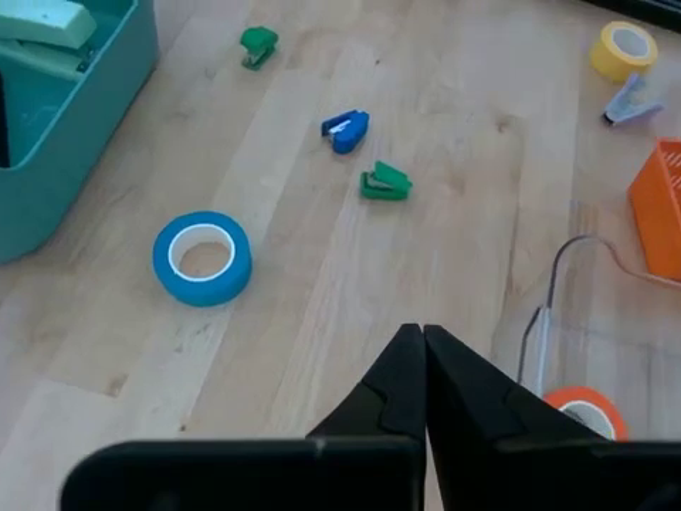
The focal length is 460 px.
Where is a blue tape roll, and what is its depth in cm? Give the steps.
Pixel: (197, 227)
Endpoints: (153, 259), (250, 259)
Size in pixels = 250 - 153 = 97 px
True size ~ 6.1 cm
Distance = focal length * true size / size in pixels = 460 * 6.1 / 97 = 28.9 cm
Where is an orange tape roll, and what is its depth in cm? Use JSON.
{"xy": [579, 402], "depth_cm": 29.9}
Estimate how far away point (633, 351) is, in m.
0.351
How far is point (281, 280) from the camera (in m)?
0.330
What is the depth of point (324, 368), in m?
0.310
